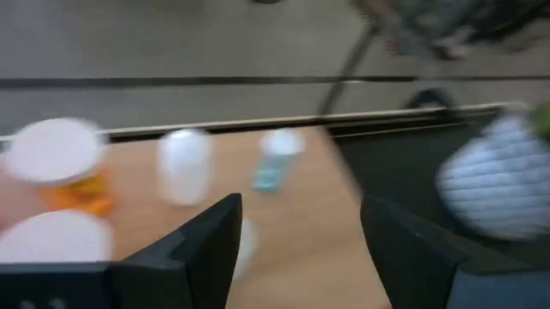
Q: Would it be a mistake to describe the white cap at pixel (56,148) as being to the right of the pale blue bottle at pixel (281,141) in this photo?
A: Yes
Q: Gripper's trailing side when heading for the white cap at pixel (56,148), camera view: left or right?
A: Right
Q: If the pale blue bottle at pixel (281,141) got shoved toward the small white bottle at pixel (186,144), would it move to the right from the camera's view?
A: No
